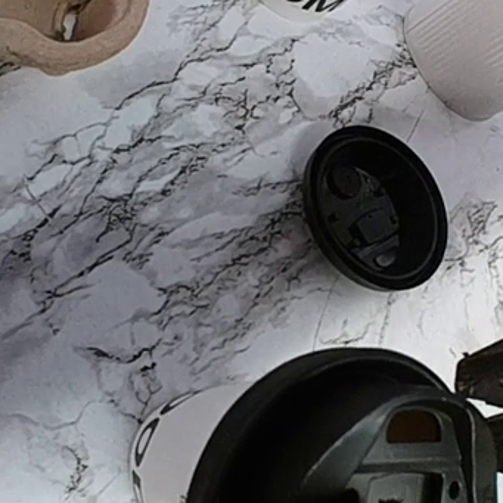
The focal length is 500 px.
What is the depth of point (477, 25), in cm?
27.5
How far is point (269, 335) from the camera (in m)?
0.228
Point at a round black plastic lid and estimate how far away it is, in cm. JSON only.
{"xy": [375, 211], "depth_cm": 26.7}
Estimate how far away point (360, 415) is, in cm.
9.8
